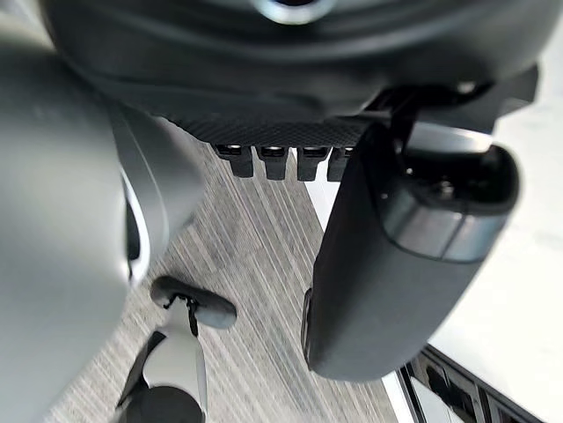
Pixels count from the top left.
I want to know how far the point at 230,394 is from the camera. 63.4 centimeters
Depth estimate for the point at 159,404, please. 27.3 centimeters
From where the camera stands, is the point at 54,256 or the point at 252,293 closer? the point at 54,256
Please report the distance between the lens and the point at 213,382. 61.5 centimeters
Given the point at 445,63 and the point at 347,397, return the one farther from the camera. the point at 347,397
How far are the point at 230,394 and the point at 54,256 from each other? 71.1 centimeters
